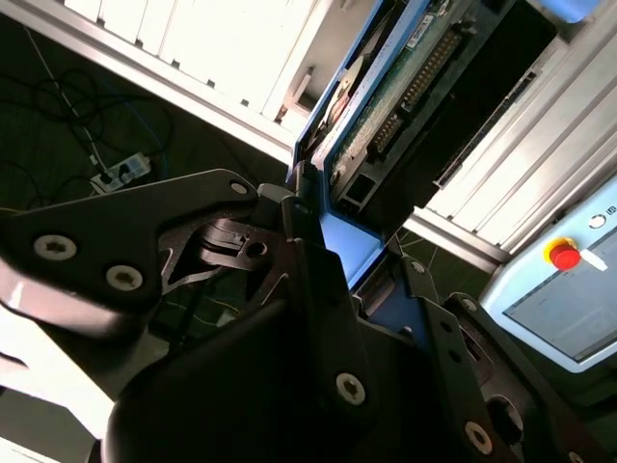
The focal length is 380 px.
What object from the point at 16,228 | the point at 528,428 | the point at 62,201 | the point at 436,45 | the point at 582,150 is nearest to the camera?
the point at 16,228

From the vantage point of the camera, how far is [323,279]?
88mm

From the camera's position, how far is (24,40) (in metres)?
1.161

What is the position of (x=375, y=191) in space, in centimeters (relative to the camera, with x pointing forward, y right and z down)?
(13.1, 2.3, -1.3)

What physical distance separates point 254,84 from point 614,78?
0.369 meters

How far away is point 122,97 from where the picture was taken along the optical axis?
1.239 metres

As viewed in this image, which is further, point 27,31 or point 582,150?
point 27,31

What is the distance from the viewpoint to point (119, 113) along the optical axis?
49.76 inches

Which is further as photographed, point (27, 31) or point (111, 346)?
point (27, 31)

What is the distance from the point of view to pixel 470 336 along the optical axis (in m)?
0.113

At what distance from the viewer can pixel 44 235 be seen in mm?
68

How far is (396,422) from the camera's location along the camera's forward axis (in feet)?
0.237

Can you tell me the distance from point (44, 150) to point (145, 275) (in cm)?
157.0

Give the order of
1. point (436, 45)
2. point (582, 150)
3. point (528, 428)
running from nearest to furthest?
point (528, 428), point (436, 45), point (582, 150)

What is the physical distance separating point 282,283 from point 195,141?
1.305m

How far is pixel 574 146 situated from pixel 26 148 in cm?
158.5

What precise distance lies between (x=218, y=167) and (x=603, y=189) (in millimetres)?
1147

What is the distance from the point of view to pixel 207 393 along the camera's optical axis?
0.200 feet

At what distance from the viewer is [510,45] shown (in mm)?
105

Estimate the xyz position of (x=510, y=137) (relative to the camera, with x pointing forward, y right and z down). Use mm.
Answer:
(418, 225, -102)

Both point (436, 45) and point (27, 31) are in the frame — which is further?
point (27, 31)

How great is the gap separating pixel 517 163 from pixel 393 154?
37.7 centimetres

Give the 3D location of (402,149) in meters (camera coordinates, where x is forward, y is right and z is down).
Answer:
(0.124, 0.031, -0.026)
